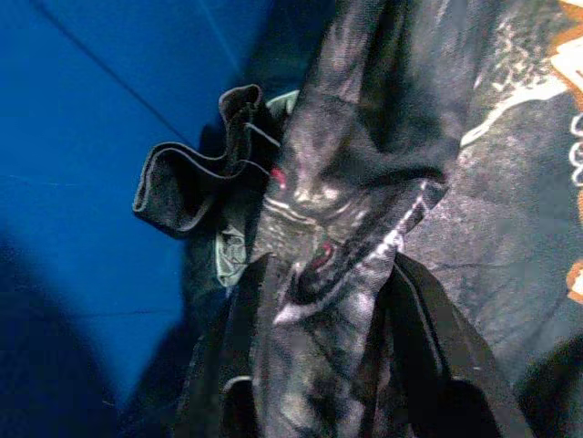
Of the pair the point at [33, 15] and the point at [533, 25], the one farther out is the point at [533, 25].
Of the pair the point at [314, 168] and the point at [364, 265], the one farther out is the point at [314, 168].
The vector from the dark printed garment located at [364, 182] to the point at [314, 168] has a length of 0.017m.
The actual distance between the point at [364, 265] and the point at [405, 135] is close to 0.041m.
The camera sees the dark printed garment located at [364, 182] at a depth of 0.115m.
The point at [371, 129] and the point at [33, 15] are 0.098m apart.
